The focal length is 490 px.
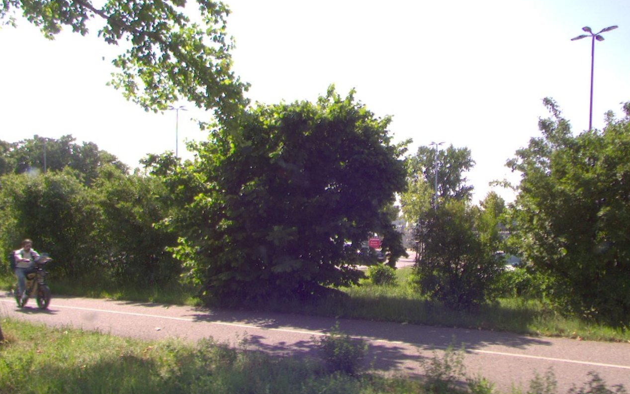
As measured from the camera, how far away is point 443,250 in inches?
403

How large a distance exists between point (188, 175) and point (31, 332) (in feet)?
19.1

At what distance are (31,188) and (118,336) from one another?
473 inches

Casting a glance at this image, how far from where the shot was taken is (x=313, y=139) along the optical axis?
11.2 metres

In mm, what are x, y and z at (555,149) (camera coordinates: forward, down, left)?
(9607, -901, -4758)

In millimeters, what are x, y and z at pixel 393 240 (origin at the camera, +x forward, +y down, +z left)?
(12475, 1064, -2023)

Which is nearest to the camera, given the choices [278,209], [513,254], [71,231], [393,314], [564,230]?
[564,230]

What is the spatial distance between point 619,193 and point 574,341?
2648 mm

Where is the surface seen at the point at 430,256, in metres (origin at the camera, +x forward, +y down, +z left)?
(10.13, 1.21, -2.44)

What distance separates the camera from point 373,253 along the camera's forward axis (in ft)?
46.2

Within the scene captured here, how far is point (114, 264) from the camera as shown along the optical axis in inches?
652

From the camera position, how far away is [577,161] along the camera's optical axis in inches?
357

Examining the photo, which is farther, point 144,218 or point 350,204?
point 144,218

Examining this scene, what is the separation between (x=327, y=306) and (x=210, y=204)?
379 centimetres

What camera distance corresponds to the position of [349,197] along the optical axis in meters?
14.1

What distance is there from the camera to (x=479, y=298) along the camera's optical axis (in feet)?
32.4

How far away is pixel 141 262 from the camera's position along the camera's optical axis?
1586cm

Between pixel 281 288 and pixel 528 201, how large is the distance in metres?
5.79

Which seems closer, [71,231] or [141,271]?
[141,271]

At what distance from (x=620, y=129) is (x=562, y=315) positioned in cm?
354

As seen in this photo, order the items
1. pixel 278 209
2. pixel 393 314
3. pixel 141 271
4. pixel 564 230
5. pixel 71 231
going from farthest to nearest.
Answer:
1. pixel 71 231
2. pixel 141 271
3. pixel 278 209
4. pixel 393 314
5. pixel 564 230

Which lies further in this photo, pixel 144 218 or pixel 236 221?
pixel 144 218

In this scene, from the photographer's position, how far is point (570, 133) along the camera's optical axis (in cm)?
964
